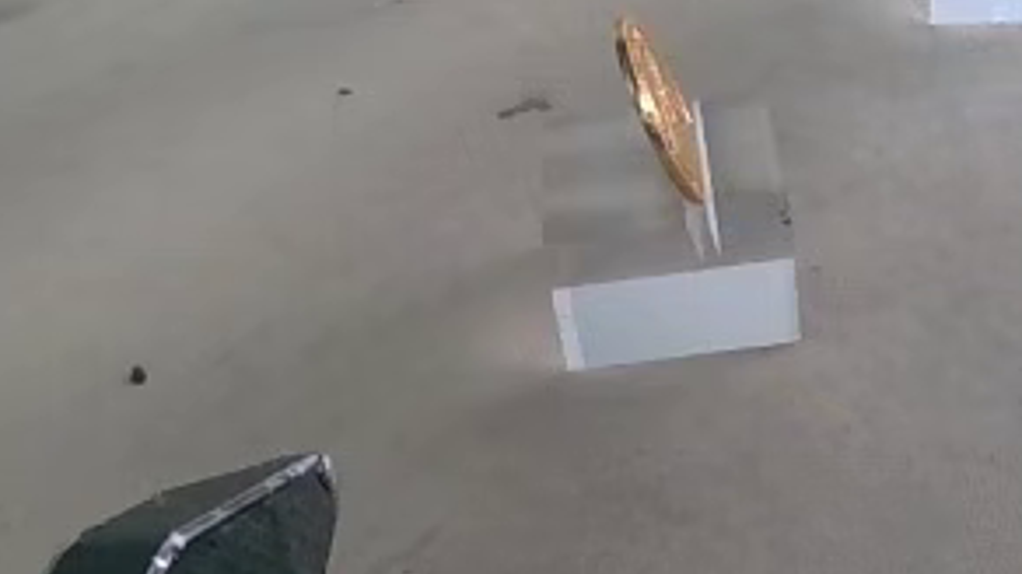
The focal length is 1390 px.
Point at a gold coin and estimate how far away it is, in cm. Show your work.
Pixel: (670, 117)
Endpoints: (620, 19), (706, 191)
Apparent span = √((706 - 620)² + (191 - 19)²) = 192 px
Physical span ≈ 2.3 cm
Distance = focal length × physical span / apparent span = 1390 × 2.3 / 192 = 16.7 cm
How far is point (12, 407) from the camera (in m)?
0.182
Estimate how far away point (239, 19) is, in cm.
25.4
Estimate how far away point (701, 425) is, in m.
0.166
